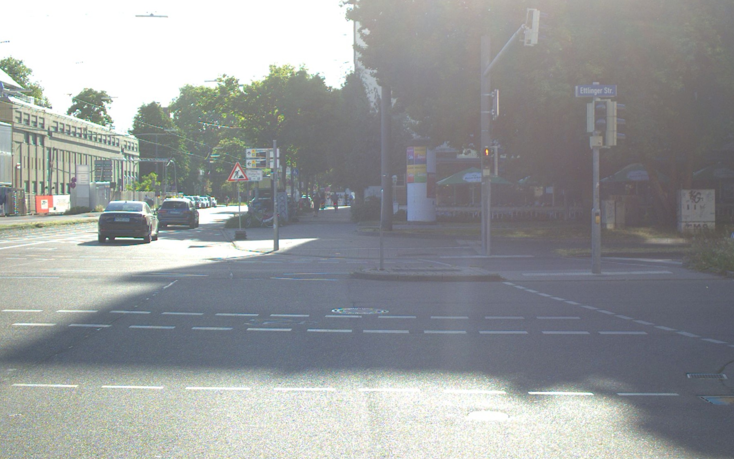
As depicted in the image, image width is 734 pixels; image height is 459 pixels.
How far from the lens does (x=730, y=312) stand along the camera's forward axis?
62.4 feet

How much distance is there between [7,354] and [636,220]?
126ft

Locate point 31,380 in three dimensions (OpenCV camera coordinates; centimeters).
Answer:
(-283, 126, 1179)

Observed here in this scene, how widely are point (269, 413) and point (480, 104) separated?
35865mm

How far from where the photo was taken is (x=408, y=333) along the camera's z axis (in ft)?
53.9

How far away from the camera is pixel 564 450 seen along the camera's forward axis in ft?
29.5

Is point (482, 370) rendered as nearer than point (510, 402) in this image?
No

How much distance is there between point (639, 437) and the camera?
31.1ft

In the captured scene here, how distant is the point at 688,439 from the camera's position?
31.0ft

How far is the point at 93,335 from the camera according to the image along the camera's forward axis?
15.5 meters

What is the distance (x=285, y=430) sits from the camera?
9.50 metres

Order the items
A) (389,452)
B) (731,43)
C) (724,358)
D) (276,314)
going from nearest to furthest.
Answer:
(389,452) < (724,358) < (276,314) < (731,43)

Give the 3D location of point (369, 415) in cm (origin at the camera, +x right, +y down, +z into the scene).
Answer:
(1, 136, 1024)

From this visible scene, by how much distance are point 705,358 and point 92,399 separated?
6.58 m

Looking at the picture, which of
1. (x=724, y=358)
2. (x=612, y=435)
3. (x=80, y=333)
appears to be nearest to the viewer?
(x=612, y=435)

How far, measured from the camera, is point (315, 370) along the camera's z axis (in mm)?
12851

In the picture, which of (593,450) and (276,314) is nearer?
(593,450)

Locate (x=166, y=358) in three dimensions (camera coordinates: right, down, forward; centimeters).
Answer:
(-195, 124, 1356)

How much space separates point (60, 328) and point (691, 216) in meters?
34.1

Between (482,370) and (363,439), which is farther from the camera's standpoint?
(482,370)

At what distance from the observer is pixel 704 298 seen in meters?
20.9

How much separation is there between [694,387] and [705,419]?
1.82 meters

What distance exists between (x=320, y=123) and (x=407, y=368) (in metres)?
63.5
